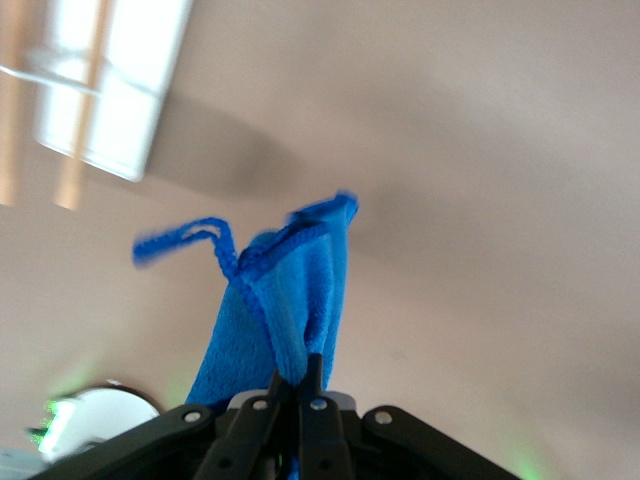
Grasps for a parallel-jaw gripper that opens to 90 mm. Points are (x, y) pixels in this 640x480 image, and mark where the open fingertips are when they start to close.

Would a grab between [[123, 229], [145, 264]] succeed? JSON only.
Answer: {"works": false, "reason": "misses"}

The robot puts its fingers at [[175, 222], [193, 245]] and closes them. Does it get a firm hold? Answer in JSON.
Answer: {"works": true}

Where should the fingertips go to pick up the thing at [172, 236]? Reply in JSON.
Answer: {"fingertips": [[171, 221], [188, 248]]}

